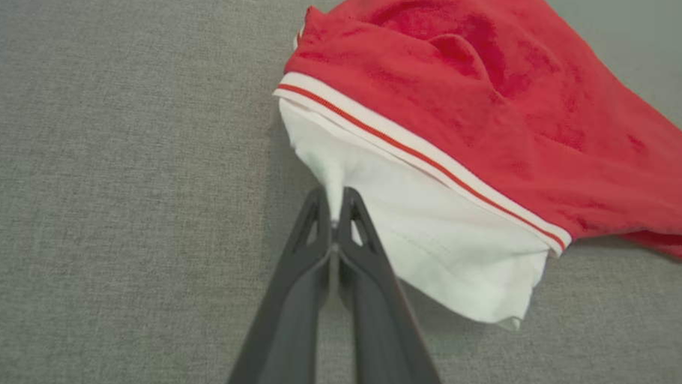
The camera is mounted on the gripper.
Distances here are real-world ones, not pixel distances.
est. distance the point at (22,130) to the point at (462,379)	10 inches
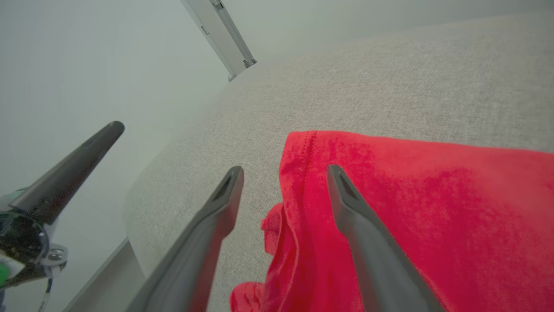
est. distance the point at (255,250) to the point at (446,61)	10 inches
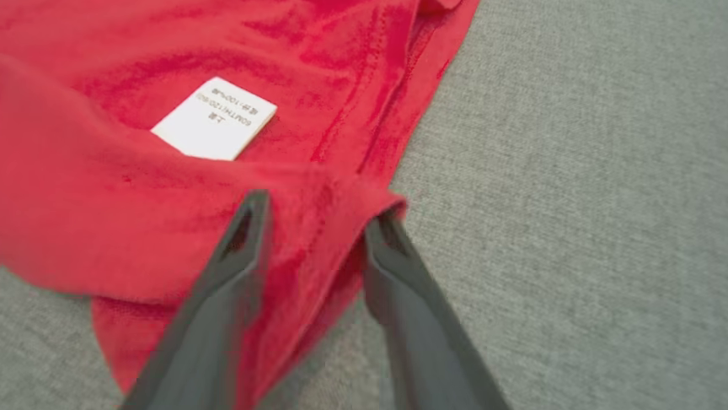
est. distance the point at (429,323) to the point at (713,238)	5 inches
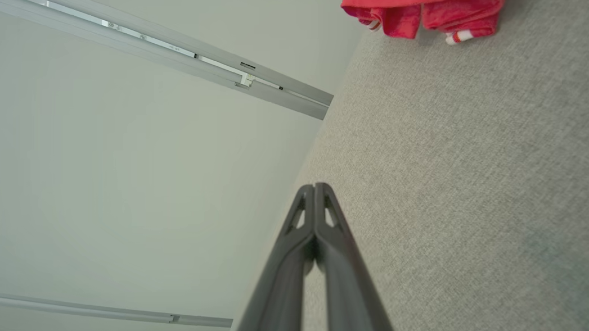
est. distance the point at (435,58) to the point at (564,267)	7 inches
